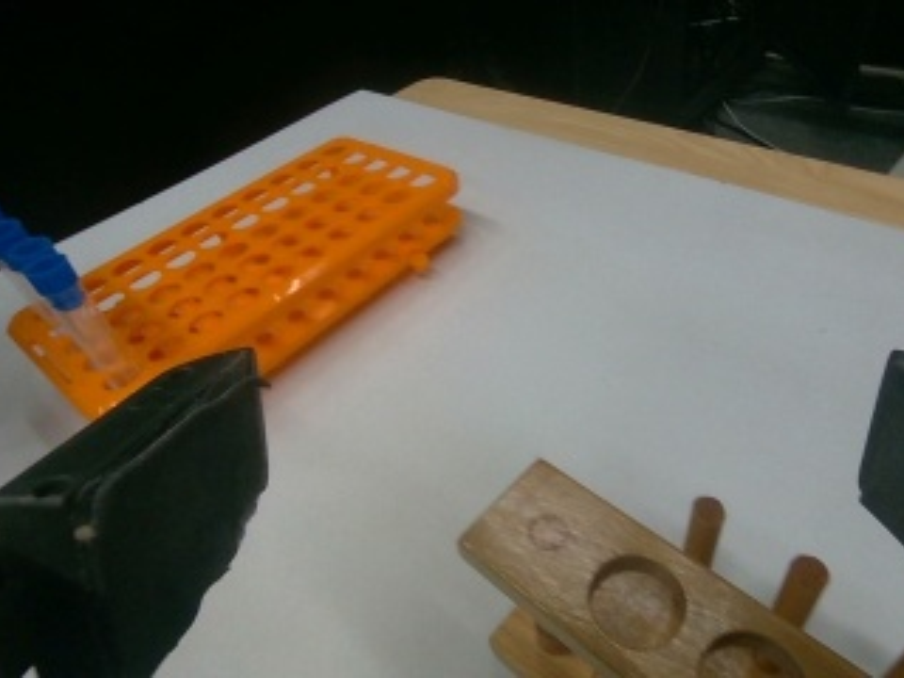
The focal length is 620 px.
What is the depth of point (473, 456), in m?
0.288
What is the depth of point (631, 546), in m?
0.156
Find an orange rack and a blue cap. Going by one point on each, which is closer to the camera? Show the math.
Orange rack: pixel (247, 278), depth ≈ 33.0 cm
Blue cap: pixel (52, 275), depth ≈ 23.9 cm
Comparison: 23.9 < 33.0
Answer: blue cap
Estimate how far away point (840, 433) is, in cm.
27.2
